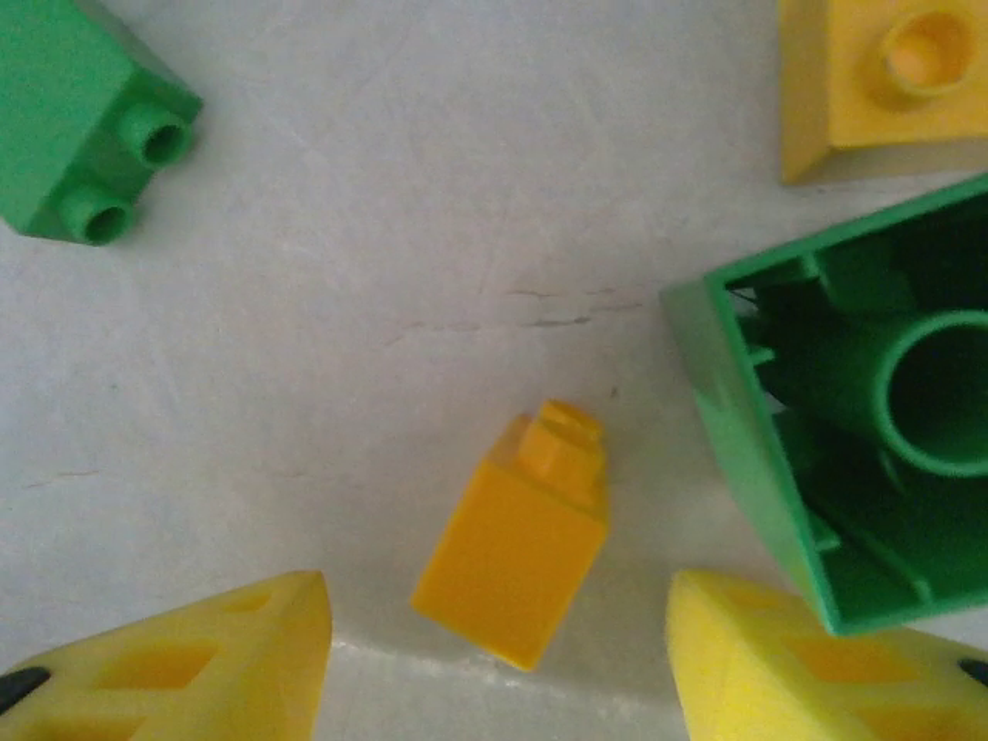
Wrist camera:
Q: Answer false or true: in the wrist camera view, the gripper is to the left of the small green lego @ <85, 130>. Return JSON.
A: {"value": "false"}
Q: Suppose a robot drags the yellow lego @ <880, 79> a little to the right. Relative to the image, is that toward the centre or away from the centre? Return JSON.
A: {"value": "away from the centre"}
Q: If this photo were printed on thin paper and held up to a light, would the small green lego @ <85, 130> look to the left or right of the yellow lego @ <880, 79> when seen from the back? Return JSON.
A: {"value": "right"}
